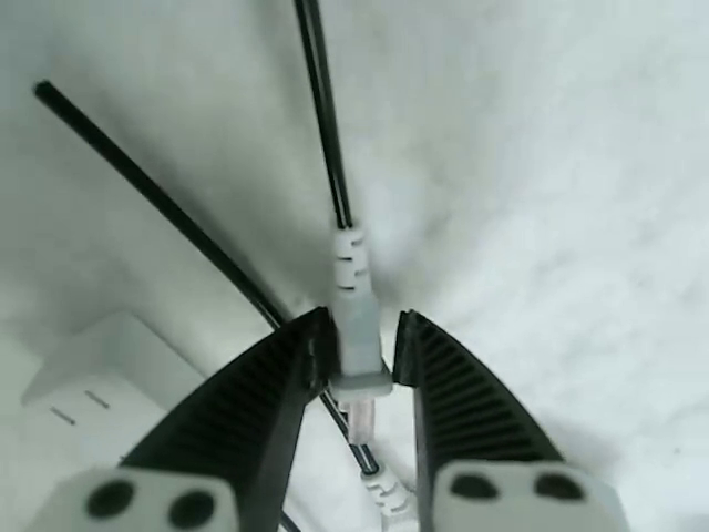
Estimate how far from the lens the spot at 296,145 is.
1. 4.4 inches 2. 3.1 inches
1. 4.4 inches

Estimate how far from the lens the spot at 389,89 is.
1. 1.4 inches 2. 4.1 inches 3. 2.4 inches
2. 4.1 inches

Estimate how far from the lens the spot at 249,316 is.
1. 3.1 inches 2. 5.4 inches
2. 5.4 inches

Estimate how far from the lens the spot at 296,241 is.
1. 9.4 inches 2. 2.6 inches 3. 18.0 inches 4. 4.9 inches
4. 4.9 inches

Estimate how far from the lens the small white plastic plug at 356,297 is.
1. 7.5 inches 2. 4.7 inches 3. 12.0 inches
2. 4.7 inches

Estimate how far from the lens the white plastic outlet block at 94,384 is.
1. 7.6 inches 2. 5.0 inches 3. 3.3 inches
2. 5.0 inches

